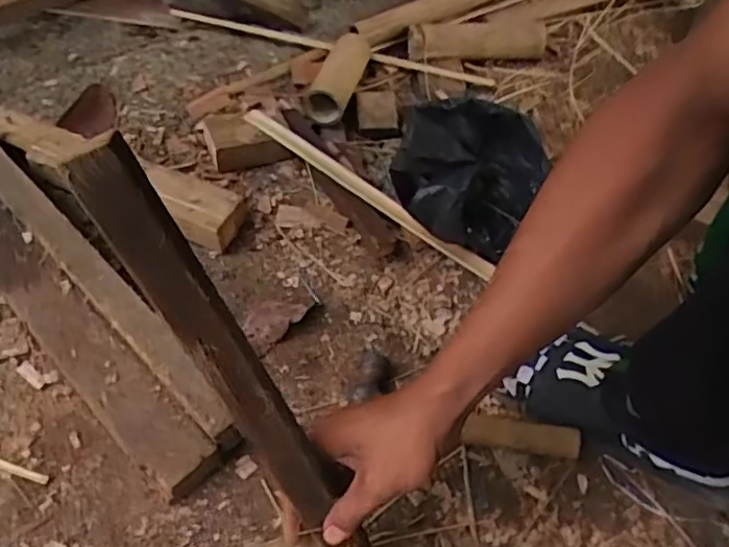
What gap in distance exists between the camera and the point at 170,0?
3.166 ft

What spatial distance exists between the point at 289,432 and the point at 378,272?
13.94 inches

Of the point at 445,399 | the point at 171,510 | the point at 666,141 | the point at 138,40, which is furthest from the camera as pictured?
the point at 138,40

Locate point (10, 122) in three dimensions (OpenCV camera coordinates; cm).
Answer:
(-42.6, -18.2, 76.0)

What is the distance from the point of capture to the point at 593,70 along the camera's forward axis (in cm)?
95.5

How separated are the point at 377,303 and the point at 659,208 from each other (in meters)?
0.358

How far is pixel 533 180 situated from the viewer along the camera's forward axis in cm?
73.2

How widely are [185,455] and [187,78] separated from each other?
54.9 cm

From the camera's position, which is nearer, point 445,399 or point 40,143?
point 445,399

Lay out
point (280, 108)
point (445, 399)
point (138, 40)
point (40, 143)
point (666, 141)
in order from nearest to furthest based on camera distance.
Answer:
point (666, 141)
point (445, 399)
point (40, 143)
point (280, 108)
point (138, 40)

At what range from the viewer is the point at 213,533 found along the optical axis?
1.874 feet

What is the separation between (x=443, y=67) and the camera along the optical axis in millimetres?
903

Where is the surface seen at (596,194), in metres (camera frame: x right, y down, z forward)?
(0.144, -0.049, 0.407)

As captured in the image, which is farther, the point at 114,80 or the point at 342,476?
the point at 114,80

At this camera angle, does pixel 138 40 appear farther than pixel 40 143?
Yes

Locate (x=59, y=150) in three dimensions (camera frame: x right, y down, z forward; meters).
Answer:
(-0.360, -0.145, 0.749)

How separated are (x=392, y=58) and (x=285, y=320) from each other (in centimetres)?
45.6

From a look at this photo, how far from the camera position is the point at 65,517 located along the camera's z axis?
57.2 centimetres

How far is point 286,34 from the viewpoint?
3.137 ft

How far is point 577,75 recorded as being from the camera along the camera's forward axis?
0.944m

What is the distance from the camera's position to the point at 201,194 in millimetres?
731

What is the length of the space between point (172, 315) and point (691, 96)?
1.042 feet

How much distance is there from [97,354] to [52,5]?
614 mm
